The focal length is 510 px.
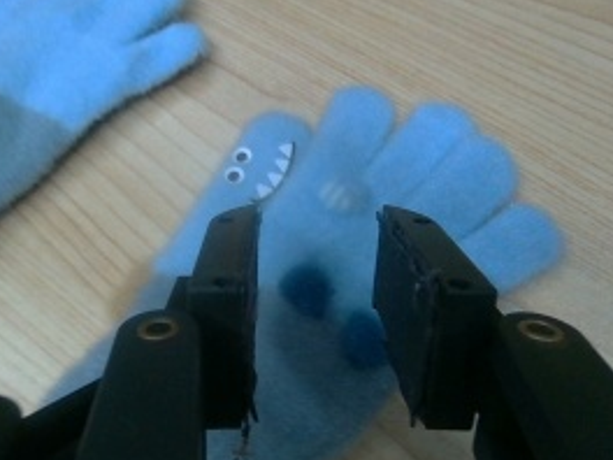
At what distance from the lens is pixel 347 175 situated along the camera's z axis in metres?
0.146

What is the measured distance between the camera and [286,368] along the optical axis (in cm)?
11.2

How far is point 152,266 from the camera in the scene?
0.460 ft

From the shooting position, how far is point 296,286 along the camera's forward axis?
0.406 feet

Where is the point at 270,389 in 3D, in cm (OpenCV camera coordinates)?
(-0.8, 3.5, 11.0)

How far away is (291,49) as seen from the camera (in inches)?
6.72

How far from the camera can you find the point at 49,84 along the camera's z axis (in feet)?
0.493

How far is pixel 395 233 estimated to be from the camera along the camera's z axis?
9.4 centimetres

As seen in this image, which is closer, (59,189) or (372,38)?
(59,189)

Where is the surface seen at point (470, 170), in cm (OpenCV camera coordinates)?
(4.6, -1.7, 14.6)

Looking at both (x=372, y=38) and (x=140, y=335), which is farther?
(x=372, y=38)

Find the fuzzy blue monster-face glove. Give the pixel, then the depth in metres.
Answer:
(358, 238), 0.131 metres

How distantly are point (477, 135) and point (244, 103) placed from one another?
7.2cm

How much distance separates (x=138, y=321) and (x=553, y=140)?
135 millimetres

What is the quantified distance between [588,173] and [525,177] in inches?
0.70

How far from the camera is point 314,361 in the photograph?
11.3 centimetres

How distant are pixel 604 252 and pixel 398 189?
0.058 m

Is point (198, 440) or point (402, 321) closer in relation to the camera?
point (198, 440)
